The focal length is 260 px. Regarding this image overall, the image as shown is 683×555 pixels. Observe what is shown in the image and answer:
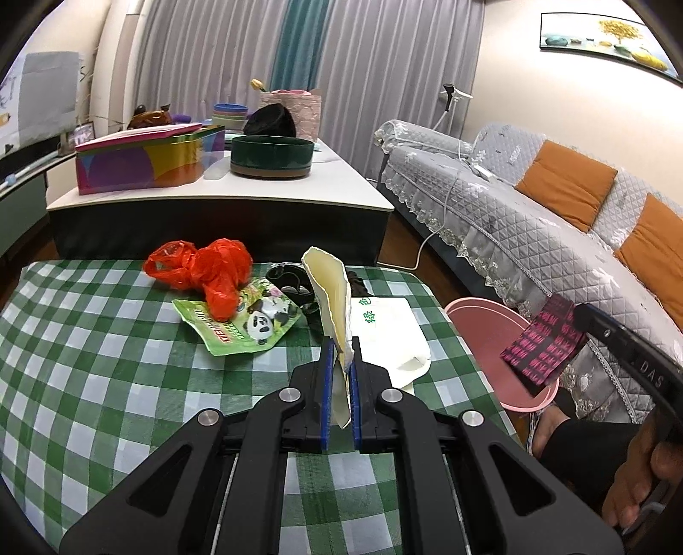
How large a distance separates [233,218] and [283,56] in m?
1.976

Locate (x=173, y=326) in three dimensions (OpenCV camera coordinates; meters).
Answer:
(-0.184, 0.052, 0.241)

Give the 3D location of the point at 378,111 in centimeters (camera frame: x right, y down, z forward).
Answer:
(31.2, -140.5, 187.4)

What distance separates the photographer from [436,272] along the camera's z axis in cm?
107.5

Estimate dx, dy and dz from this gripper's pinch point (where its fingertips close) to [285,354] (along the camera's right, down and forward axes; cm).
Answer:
(-5.5, 4.1, 11.7)

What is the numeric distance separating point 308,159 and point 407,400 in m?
0.408

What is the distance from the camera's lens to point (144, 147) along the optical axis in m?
0.256

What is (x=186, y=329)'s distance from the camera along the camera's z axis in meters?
0.243

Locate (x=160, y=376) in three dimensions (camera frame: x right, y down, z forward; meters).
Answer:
(-0.169, 0.091, 0.190)

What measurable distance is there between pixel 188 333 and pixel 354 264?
0.256m

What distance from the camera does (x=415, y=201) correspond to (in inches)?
50.12

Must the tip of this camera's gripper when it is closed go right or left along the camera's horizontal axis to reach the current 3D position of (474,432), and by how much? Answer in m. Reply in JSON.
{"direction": "right", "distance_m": 0.037}

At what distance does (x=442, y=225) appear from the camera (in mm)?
1052

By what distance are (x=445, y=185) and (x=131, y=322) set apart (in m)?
1.141

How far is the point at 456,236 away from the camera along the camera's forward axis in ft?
3.138

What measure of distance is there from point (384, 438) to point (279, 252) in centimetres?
32.5

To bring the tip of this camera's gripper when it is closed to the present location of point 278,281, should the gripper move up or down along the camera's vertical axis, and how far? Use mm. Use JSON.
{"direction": "up", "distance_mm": 32}

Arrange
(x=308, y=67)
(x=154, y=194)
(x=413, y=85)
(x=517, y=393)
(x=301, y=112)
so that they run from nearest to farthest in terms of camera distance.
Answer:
1. (x=154, y=194)
2. (x=517, y=393)
3. (x=301, y=112)
4. (x=308, y=67)
5. (x=413, y=85)

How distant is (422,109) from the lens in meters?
1.904

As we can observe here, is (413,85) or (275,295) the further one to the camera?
(413,85)

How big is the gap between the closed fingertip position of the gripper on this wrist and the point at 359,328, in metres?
0.064

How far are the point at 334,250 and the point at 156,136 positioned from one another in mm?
311

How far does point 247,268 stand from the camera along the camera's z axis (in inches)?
11.34

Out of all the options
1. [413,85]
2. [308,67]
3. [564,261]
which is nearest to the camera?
[564,261]

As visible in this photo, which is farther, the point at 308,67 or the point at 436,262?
the point at 308,67

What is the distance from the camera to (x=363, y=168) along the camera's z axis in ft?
7.130

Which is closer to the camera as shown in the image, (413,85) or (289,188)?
(289,188)
